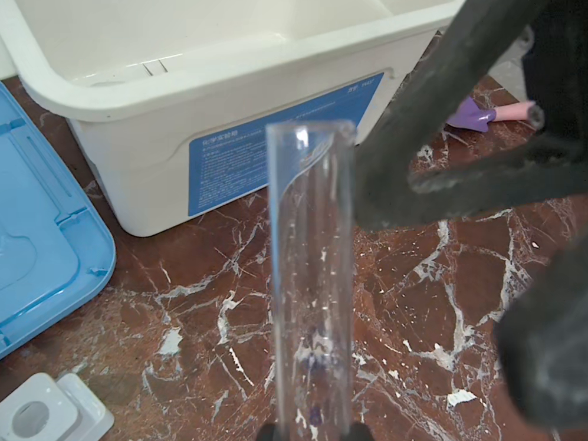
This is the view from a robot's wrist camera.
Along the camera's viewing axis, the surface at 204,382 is 0.301 m out.
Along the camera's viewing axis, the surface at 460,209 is 0.092 m out.
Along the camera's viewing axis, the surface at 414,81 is 0.082 m out.
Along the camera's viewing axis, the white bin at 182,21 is 0.428 m out.
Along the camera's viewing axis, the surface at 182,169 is 0.281 m out.
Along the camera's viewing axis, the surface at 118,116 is 0.194 m out.
